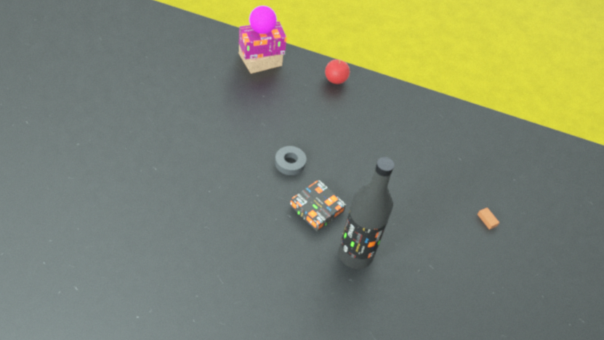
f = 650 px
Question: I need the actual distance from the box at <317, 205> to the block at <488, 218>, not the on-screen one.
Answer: 38 cm

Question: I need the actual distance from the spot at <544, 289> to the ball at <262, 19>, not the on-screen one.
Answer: 88 cm

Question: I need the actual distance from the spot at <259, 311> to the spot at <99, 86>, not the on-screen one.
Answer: 70 cm

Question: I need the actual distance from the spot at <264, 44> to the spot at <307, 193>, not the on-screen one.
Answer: 42 cm

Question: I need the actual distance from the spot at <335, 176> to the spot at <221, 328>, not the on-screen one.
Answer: 44 cm

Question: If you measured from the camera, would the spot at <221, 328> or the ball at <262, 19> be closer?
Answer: The spot at <221, 328>

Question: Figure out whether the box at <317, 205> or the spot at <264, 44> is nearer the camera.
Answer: The box at <317, 205>

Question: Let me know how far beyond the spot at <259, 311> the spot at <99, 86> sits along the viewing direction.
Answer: 32 cm

